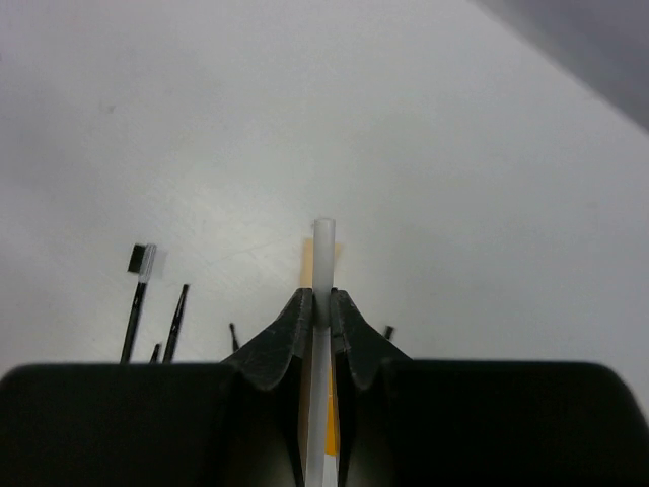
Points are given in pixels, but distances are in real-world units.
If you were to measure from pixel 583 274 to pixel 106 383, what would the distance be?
38.6cm

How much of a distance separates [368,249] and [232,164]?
0.127m

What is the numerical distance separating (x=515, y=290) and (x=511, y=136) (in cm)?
13.3

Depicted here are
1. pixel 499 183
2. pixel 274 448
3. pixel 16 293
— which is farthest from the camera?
pixel 499 183

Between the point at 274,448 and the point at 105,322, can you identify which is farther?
the point at 105,322

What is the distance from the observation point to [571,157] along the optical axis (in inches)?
13.67

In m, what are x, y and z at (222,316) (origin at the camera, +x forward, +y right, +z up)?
(0.302, -0.074, -0.056)

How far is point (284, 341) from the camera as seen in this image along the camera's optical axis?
0.307ft

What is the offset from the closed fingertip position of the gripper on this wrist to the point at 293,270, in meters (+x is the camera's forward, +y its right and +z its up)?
(0.162, -0.021, -0.001)

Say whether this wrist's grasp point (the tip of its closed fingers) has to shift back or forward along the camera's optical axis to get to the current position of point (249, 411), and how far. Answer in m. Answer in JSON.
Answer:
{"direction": "back", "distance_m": 0.101}

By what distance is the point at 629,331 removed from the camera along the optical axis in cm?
33.3

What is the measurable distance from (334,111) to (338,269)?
0.131 metres

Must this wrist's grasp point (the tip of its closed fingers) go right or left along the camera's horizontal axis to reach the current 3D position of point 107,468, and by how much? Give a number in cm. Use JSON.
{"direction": "left", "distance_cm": 1.6}

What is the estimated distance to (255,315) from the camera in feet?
1.000

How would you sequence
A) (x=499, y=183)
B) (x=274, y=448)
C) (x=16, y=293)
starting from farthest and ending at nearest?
(x=499, y=183)
(x=16, y=293)
(x=274, y=448)

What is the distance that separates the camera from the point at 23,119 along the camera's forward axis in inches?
12.00

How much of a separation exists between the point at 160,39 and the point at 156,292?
205 mm

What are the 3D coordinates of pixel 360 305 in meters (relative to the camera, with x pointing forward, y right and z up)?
(0.313, 0.031, -0.050)

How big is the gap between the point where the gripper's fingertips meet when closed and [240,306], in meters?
0.169

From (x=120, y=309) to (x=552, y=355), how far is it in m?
0.343

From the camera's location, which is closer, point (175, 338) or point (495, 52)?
point (175, 338)

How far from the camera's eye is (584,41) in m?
0.365

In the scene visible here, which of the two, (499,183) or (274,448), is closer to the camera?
(274,448)

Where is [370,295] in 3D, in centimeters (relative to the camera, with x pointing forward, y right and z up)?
(31.5, 3.9, -4.2)

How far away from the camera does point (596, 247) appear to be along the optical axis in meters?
0.339

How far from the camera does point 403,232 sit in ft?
1.062

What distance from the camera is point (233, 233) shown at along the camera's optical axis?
1.018 ft
